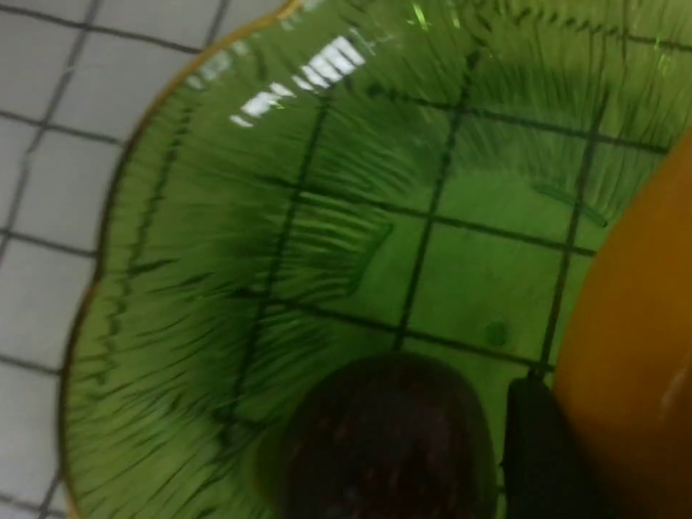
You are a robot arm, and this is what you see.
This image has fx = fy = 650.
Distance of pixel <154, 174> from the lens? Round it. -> The depth is 21 cm.
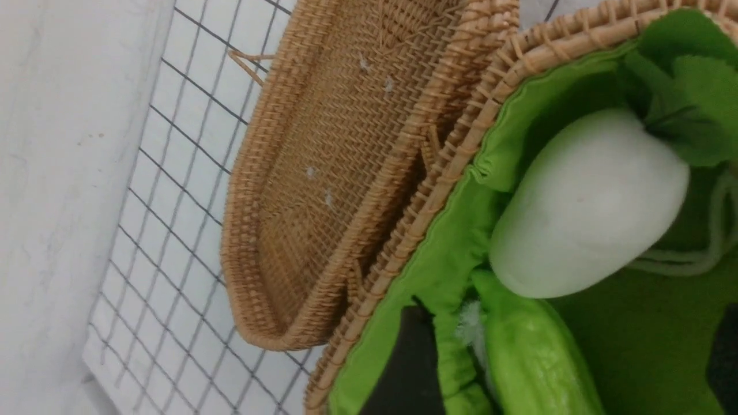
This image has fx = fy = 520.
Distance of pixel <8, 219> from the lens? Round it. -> The depth is 48 cm.
